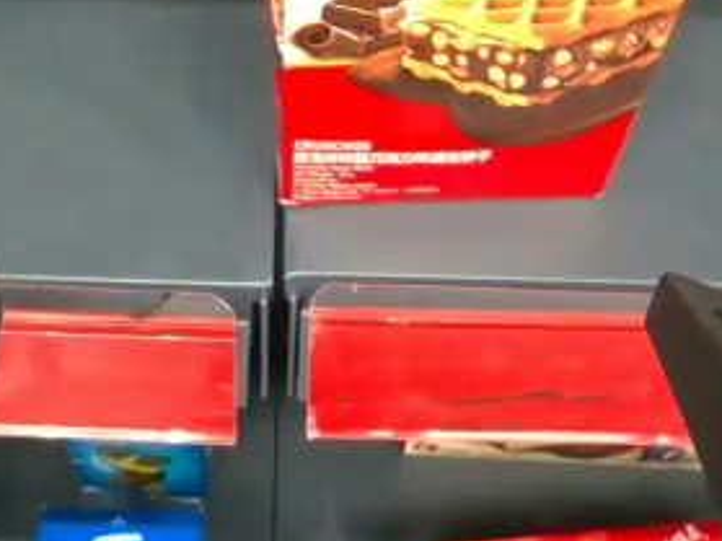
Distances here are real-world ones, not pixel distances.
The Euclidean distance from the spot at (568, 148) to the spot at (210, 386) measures 119 millimetres.
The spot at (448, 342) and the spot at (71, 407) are 108 millimetres apart.
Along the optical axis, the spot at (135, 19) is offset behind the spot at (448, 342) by 75 millimetres.
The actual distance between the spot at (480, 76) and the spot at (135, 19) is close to 147 millimetres.
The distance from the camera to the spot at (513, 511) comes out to 630 millimetres.
